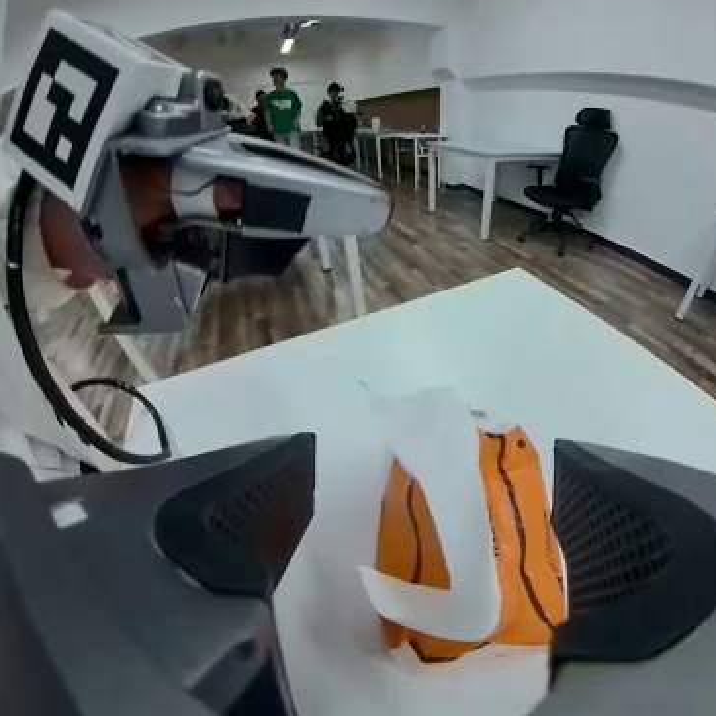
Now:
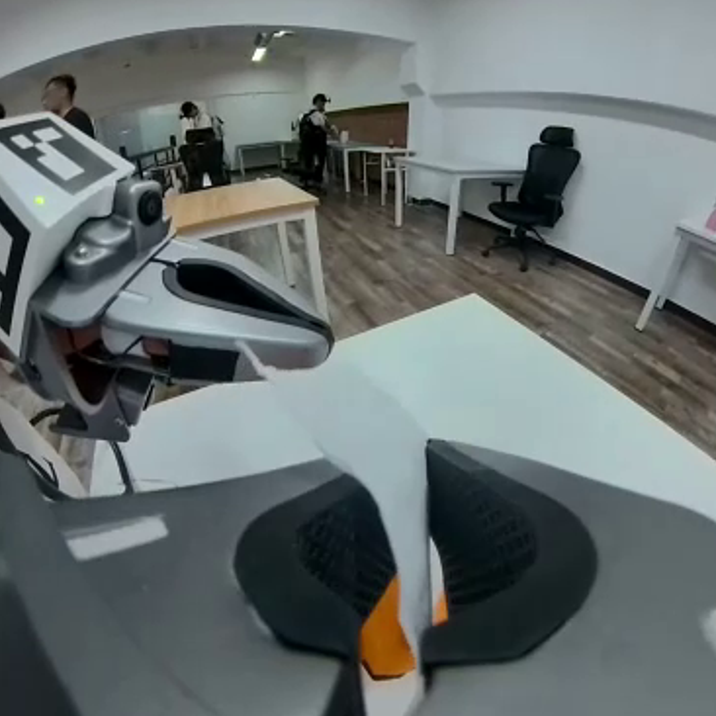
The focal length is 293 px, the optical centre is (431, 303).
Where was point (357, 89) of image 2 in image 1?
[387, 76]
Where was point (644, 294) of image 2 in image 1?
[685, 282]
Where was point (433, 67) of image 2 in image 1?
[464, 51]
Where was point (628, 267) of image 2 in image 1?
[668, 253]
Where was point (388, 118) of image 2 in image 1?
[419, 104]
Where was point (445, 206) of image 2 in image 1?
[479, 190]
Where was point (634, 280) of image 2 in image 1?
[674, 268]
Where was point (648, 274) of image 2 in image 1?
[689, 262]
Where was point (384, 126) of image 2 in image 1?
[415, 112]
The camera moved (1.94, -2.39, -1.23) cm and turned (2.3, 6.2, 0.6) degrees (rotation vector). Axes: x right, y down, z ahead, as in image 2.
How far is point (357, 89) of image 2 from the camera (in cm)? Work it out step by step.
In image 1: (387, 76)
Lens distortion: too large to triangulate
Depth by eye ≈ 423.1 cm
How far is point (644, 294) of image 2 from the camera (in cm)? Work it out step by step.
In image 1: (685, 282)
Lens distortion: too large to triangulate
Depth by eye ≈ 196.0 cm
